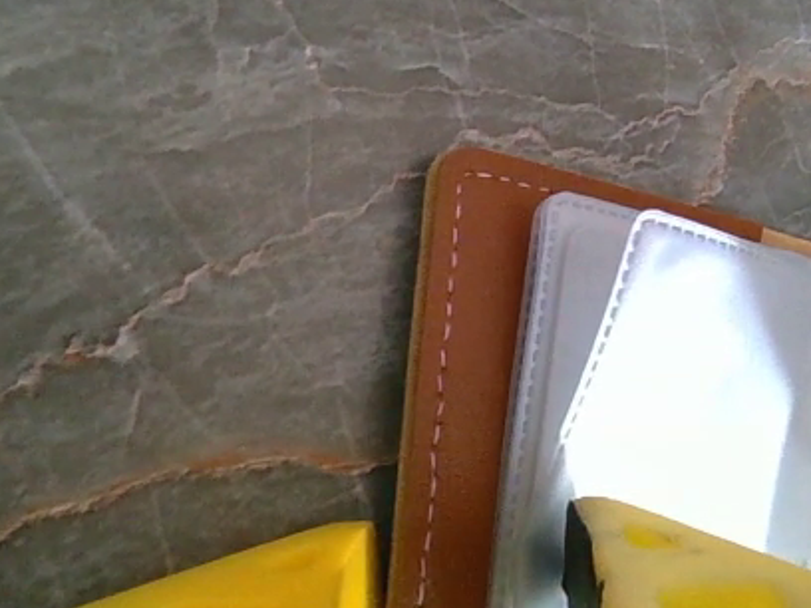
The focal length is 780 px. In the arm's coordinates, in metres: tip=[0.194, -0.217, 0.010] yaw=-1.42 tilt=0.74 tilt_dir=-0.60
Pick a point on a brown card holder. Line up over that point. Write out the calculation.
Brown card holder: pixel (484, 195)
Where the gripper would land: (477, 541)
Gap right in the image ≈ 0.001 m
Gap up in the image ≈ 0.042 m
Image right, in the arm's axes = (cos(yaw), sin(yaw)) = (cos(-1.42), sin(-1.42)) = (0.150, -0.989)
Image up, in the arm's axes = (-sin(yaw), cos(yaw)) = (0.989, 0.150)
Move = gap right · image right + gap up · image up = 0.001 · (0.150, -0.989) + 0.042 · (0.989, 0.150) = (0.042, 0.005) m
Goal = tip + move = (0.194, -0.217) + (0.042, 0.005) = (0.236, -0.212) m
Length of the move = √(0.042² + 0.005²) = 0.042 m
Lined up before the move (within 0.02 m)? 0.042 ≥ 0.02, so no
